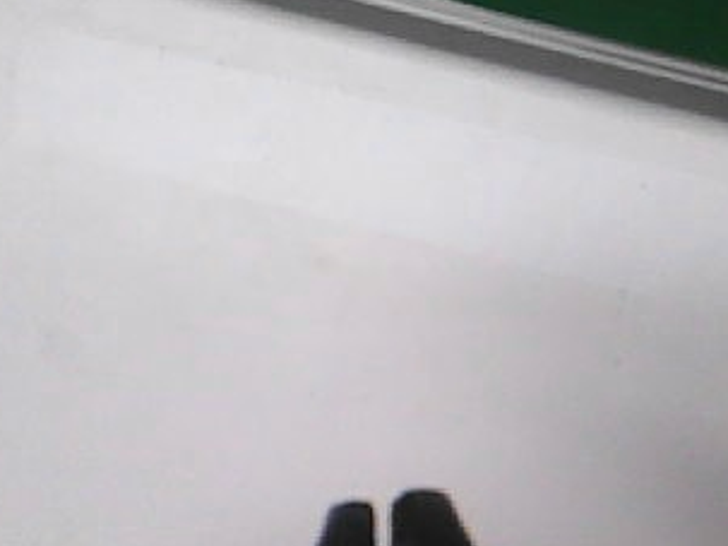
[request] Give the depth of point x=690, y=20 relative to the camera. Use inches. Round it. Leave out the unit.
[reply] 8
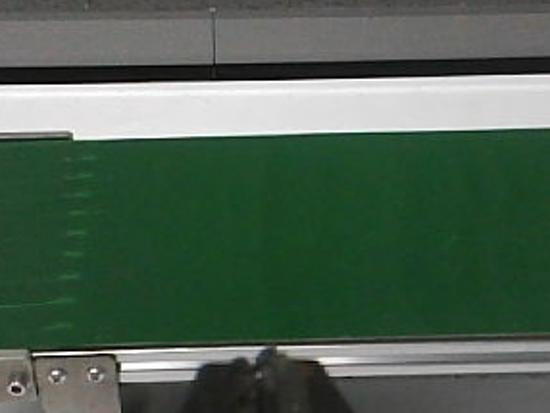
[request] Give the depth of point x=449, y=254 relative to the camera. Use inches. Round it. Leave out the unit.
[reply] 17
